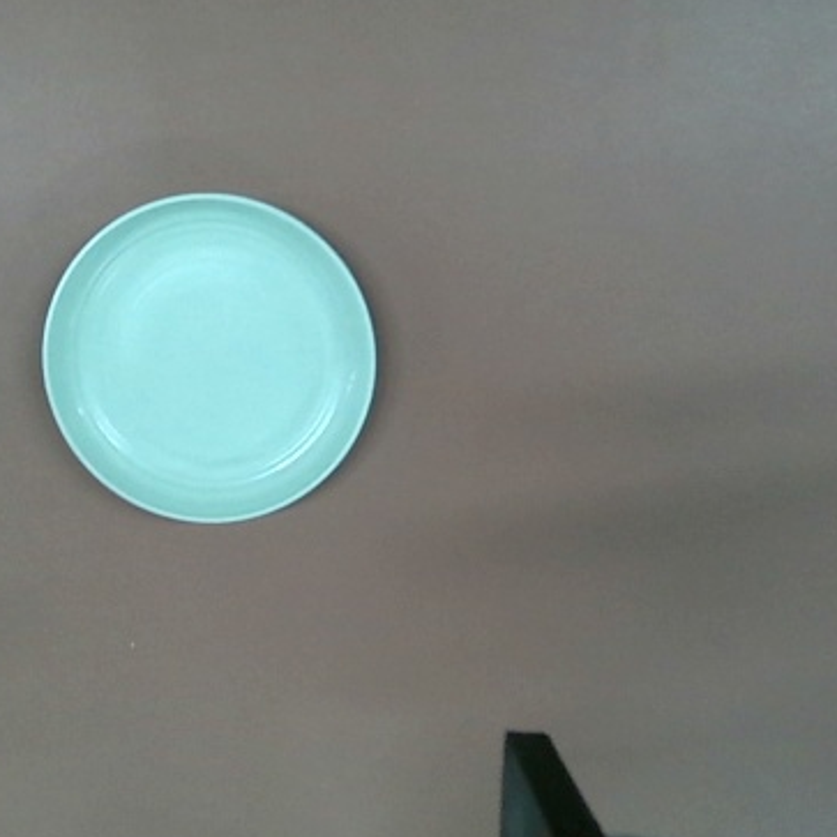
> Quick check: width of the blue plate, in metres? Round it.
0.20 metres
